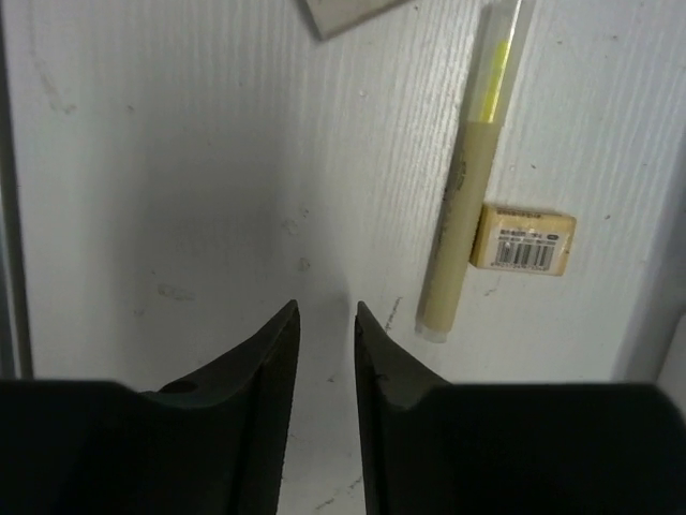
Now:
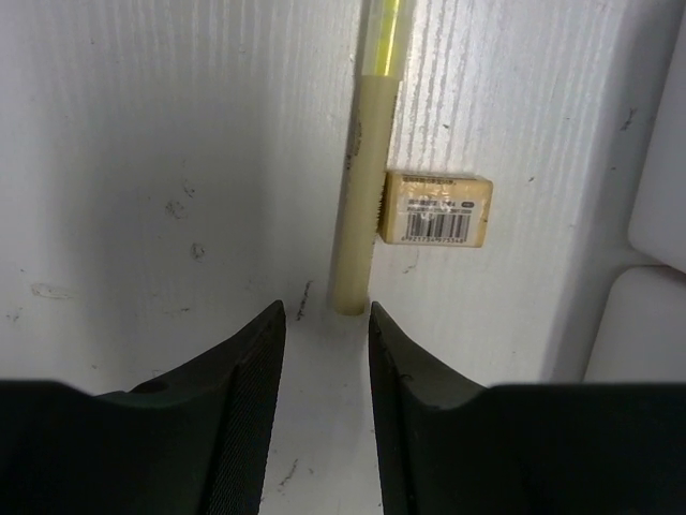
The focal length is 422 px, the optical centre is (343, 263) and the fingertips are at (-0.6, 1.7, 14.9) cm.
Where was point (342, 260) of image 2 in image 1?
[437, 280]
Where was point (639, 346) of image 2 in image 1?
out of view
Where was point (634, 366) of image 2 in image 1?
out of view
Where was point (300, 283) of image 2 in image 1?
[391, 299]
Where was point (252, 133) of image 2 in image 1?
[365, 165]
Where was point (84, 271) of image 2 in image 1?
[204, 276]
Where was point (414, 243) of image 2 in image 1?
[501, 268]
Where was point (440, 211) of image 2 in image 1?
[527, 242]
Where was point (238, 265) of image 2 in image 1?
[338, 279]
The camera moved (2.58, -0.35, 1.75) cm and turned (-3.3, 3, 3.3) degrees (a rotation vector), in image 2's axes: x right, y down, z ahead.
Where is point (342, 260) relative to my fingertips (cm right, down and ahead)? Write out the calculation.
Match in image 1: (437, 280)
Lens distortion: small
Without the rotation = (437, 280) rotated by (3.3, -3, -3.3) degrees = (414, 251)
Parallax in x = 414 − 342 = 72 px
Pixels from centre = 414 − 343 = 71 px
Depth = (focal length × move right − pixels from centre × move ahead) / parallax = (422 × 2.58 − 71 × 1.75) / 72 = (1088.76 − 124.25) / 72 = 964.51 / 72 = 13.4 cm
Right of the camera = (x − centre x) × depth / focal length = (342 − 343) × 13.4 / 422 = 0.0 cm
Down from the camera = (y − centre y) × depth / focal length = (260 − 263) × 13.4 / 422 = -0.1 cm
From the fingertips = (right, down, depth) − fingertips = (0.0, -0.1, 13.4) − (-0.6, 1.7, 14.9) = (0.6, -1.8, -1.5) cm
If I closed now, would that point be between the fingertips? no
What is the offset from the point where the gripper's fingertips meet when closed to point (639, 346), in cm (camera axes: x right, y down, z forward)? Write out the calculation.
Match in image 1: out of view, so can't triangulate
Estimated depth ≈ 14.2 cm
Right of the camera = (x − centre x) × depth / focal length = (639 − 343) × 14.2 / 422 = 10.0 cm
Down from the camera = (y − centre y) × depth / focal length = (346 − 263) × 14.2 / 422 = 2.8 cm
From the fingertips = (right, down, depth) − fingertips = (10.0, 2.8, 14.2) − (-0.6, 1.7, 14.9) = (10.6, 1.1, -0.7) cm
If I closed now, would that point be between the fingertips? no
